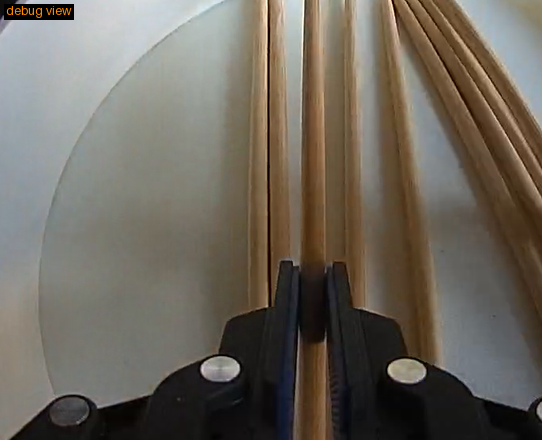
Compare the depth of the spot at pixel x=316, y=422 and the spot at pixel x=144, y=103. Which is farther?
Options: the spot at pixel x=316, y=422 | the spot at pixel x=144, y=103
the spot at pixel x=144, y=103

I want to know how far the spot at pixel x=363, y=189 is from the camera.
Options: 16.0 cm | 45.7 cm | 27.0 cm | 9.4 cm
16.0 cm

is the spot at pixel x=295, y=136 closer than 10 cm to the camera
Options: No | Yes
No

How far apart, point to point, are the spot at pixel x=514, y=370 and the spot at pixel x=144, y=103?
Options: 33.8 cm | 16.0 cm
16.0 cm

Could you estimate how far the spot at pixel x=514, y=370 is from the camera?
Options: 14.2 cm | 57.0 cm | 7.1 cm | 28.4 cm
14.2 cm

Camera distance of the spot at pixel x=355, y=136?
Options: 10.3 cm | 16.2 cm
16.2 cm

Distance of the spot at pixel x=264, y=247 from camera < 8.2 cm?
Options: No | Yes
No

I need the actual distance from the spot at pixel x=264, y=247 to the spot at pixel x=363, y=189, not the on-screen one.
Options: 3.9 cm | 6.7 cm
3.9 cm

